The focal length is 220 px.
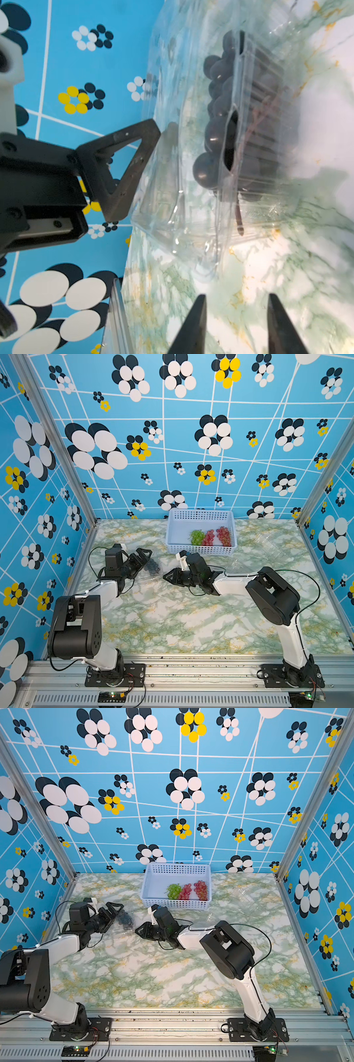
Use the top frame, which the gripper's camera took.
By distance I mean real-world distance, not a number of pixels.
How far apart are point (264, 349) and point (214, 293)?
62 millimetres

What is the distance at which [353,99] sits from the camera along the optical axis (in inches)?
3.93

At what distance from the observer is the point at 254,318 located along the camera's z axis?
146 millimetres

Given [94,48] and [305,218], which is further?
[94,48]

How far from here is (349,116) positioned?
10.1 centimetres

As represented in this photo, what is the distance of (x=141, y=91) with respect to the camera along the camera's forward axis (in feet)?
1.623

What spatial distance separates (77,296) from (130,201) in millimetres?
486

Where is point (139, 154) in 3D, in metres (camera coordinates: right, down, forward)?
(-0.025, -0.015, 0.179)

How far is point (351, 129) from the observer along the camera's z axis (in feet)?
0.326

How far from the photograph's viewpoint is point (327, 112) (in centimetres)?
11.3

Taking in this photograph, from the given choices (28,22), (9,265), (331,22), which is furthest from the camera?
(9,265)

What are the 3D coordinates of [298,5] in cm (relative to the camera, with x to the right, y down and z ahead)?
(8.5, -11.4, 14.4)

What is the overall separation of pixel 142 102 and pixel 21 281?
0.409m

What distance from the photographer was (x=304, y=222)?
0.118 metres

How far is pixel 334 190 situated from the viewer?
0.340ft

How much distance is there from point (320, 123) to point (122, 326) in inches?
18.91

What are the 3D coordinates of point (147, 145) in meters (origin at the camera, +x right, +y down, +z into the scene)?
(-0.019, -0.022, 0.176)

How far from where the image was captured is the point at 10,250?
0.160m

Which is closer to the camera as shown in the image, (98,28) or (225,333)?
(225,333)

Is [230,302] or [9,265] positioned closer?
[230,302]

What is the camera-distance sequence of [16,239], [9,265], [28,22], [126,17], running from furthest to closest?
[9,265] → [126,17] → [28,22] → [16,239]

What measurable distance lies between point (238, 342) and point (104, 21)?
50.4 cm

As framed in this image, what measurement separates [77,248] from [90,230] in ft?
0.144
